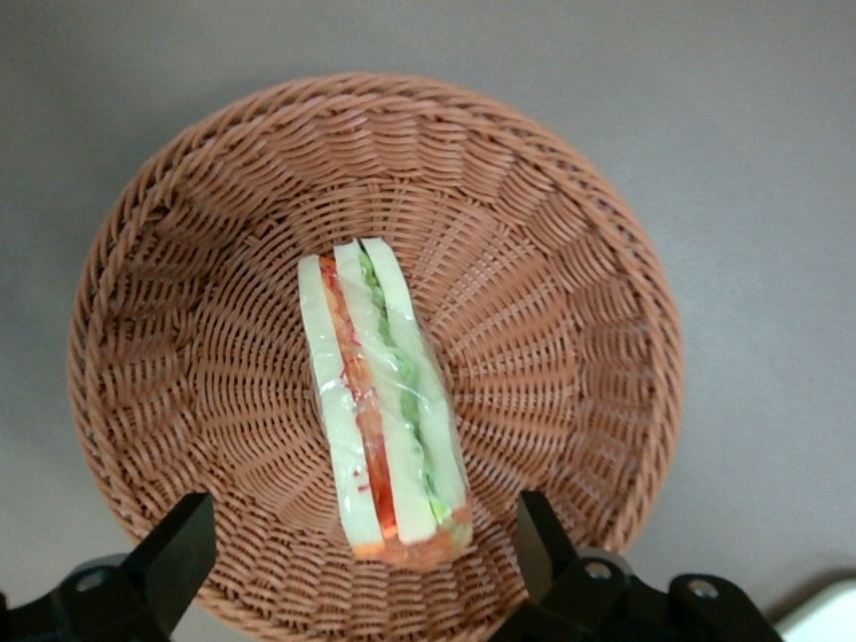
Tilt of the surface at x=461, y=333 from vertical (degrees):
87
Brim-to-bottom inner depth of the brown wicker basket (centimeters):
4.4
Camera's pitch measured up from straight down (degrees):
12
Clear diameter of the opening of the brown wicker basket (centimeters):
26.7
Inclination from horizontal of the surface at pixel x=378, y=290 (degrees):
53
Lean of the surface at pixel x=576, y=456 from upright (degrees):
30
